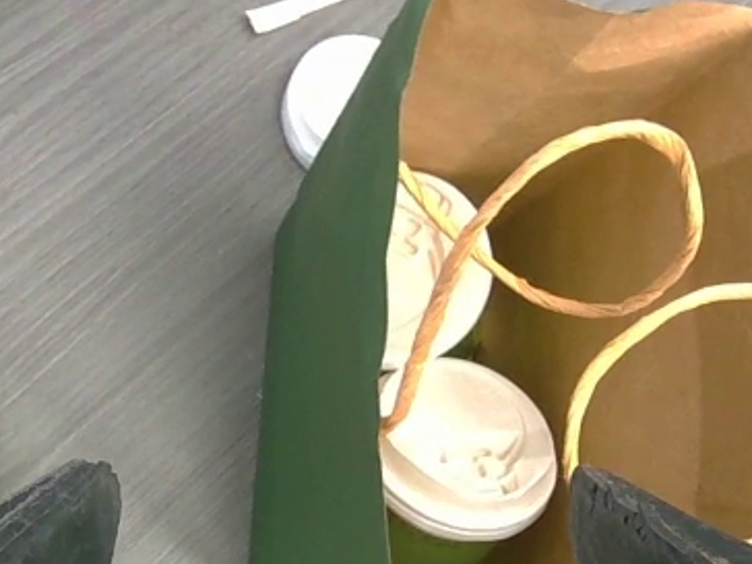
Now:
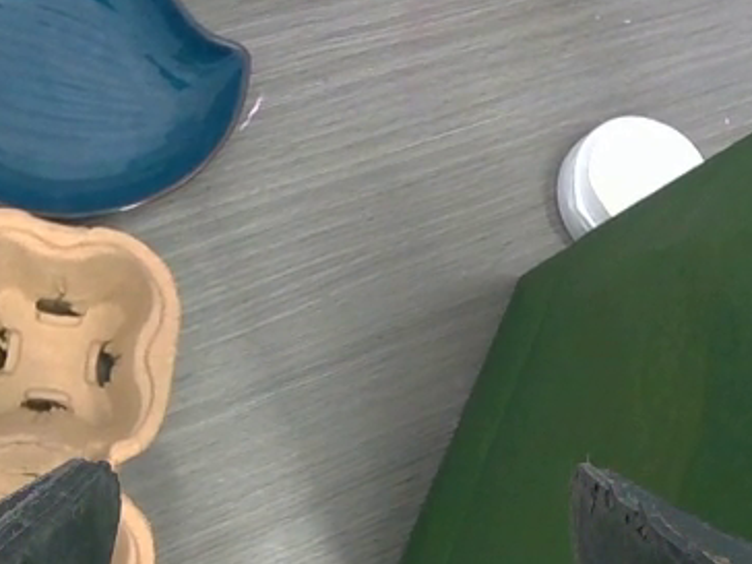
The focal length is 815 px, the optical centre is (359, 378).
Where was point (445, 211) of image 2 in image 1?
[181, 198]
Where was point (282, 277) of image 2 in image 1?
[43, 323]
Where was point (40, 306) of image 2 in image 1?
out of view
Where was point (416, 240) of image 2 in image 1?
[162, 237]
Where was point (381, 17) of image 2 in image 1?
[49, 26]
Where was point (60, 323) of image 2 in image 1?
out of view
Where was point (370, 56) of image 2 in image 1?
[53, 71]
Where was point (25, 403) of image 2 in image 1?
out of view
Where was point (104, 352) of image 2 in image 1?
out of view
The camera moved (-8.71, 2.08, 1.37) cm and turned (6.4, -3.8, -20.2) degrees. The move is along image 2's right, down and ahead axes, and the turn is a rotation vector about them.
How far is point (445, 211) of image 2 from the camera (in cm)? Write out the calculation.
In image 1: (181, 198)
Lens distortion: small
With the camera's turn undone = (181, 198) rotated by (-6.4, 3.8, 20.2) degrees = (294, 252)
Parallax in x = 294 - 445 = -151 px
Pixels from centre = 294 - 359 = -65 px
Depth = (focal length * move right - pixels from centre * move ahead) / parallax = (815 * (-8.71) - (-65) * 1.37) / (-151) = (-7098.65 - (-89.05)) / (-151) = -7009.6 / (-151) = 46.4 cm
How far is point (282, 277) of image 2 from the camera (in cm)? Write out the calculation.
In image 1: (43, 323)
Lens distortion: small
With the camera's turn undone = (43, 323) rotated by (-6.4, 3.8, 20.2) degrees = (126, 319)
Parallax in x = 126 - 282 = -156 px
Pixels from centre = 126 - 359 = -233 px
Depth = (focal length * move right - pixels from centre * move ahead) / parallax = (815 * (-8.71) - (-233) * 1.37) / (-156) = (-7098.65 - (-319.21)) / (-156) = -6779.44 / (-156) = 43.5 cm
